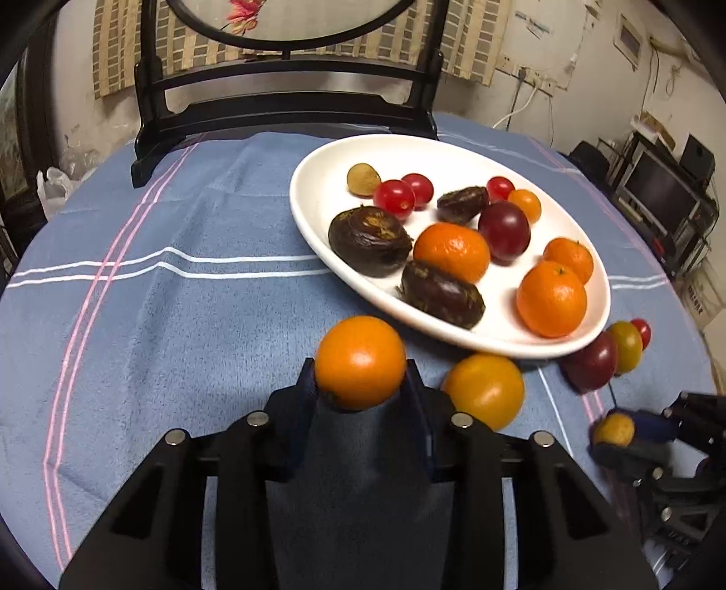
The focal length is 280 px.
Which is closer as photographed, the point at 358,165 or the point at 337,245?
the point at 337,245

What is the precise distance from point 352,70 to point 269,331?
30.1cm

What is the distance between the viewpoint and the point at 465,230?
139 millimetres

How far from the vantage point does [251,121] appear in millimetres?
268

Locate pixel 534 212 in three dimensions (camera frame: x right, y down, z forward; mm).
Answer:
(158, -78, 207)

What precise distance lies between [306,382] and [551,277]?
132mm

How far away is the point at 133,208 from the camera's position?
0.605 ft

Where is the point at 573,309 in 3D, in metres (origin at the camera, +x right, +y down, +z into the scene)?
(0.117, 0.006, 0.119)

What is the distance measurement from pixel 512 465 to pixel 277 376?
0.101m

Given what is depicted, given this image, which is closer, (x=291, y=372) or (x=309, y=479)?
(x=309, y=479)

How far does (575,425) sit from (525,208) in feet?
0.592

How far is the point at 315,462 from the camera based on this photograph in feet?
0.322

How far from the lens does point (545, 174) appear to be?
0.382m

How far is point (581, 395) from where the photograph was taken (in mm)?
129

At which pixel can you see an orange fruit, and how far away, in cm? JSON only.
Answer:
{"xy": [359, 362], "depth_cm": 9.8}

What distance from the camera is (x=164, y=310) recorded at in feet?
0.419

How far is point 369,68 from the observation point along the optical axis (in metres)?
0.242

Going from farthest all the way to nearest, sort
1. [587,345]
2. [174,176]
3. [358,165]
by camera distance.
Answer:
[174,176] → [358,165] → [587,345]
